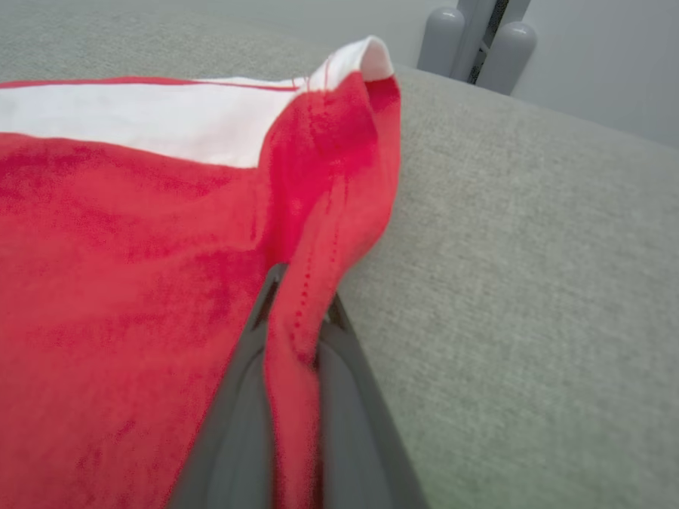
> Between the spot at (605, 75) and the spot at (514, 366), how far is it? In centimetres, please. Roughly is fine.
38 cm.
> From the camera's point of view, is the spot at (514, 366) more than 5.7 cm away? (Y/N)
Y.
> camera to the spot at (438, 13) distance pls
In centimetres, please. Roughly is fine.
38 cm.
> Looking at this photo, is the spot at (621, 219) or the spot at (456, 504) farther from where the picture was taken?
The spot at (621, 219).
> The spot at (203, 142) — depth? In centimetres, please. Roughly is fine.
16 cm.
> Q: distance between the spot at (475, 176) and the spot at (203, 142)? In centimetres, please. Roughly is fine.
12 cm.
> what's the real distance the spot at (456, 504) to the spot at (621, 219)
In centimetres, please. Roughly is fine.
14 cm.
